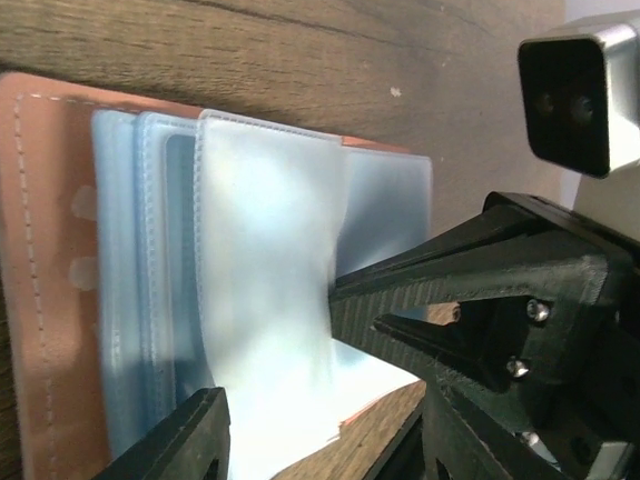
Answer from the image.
Tell me the distance from the camera to the pale blue credit cards seen at (131, 317). (Unit: inches) Format: JSON
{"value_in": 3.3}
Tell me the distance from the camera to the spot at (183, 306). (Unit: inches) Format: JSON
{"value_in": 3.7}
Tell me the distance from the camera to the spot at (84, 143). (Unit: inches) Format: JSON
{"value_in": 3.2}
Tell me the distance from the camera to the spot at (207, 273). (Unit: inches) Format: JSON
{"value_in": 3.8}
Tell me the distance from the camera to the spot at (222, 178). (Unit: inches) Format: JSON
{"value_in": 3.8}
Tell me the distance from the camera to the spot at (482, 120). (Unit: inches) Format: JSON
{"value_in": 11.5}
